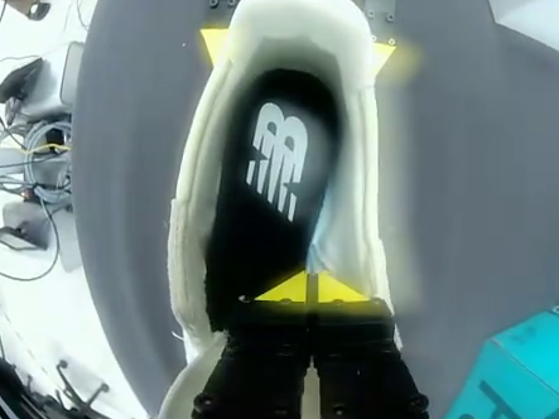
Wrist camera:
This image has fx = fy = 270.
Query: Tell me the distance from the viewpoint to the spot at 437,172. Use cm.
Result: 17.5 centimetres
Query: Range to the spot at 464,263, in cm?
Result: 19.0 centimetres
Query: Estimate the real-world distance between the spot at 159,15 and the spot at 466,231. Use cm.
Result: 31.2 centimetres
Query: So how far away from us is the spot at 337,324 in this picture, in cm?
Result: 7.9 centimetres
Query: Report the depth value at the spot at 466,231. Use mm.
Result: 184 millimetres
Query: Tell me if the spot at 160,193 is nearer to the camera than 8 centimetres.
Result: no
